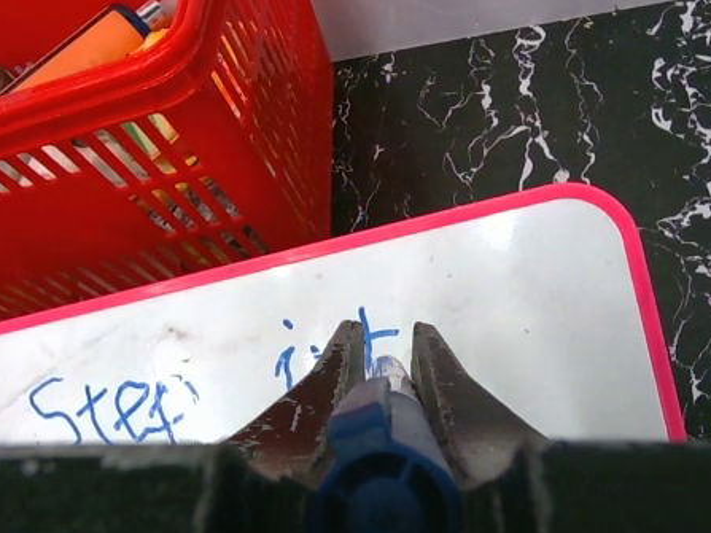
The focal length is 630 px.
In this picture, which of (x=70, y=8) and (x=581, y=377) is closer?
(x=581, y=377)

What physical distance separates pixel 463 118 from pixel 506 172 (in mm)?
75

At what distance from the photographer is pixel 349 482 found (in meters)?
0.072

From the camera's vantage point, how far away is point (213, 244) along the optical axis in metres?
0.403

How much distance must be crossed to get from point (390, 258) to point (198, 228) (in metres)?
0.184

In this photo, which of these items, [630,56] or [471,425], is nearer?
[471,425]

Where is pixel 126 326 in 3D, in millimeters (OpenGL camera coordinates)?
(-98, -26, -274)

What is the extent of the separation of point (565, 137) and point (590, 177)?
46 millimetres

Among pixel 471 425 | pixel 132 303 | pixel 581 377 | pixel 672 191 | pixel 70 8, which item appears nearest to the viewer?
pixel 471 425

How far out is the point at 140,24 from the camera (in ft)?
1.664

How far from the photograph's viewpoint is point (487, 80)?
21.19 inches

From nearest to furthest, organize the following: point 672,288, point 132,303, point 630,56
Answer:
point 132,303 → point 672,288 → point 630,56

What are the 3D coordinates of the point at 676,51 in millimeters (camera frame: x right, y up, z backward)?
(258, 173, -480)

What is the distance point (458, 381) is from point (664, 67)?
1.541 ft

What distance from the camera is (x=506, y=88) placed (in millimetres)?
525

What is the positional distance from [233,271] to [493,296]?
0.347 feet

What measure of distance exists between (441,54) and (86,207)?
357 millimetres

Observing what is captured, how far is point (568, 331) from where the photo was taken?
219 mm

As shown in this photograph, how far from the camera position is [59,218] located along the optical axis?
370 millimetres

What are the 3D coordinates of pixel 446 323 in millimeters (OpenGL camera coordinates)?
(34, -21, -233)

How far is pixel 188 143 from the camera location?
31.9cm

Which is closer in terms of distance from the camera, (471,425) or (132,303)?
(471,425)

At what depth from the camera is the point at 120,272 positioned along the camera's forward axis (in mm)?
433
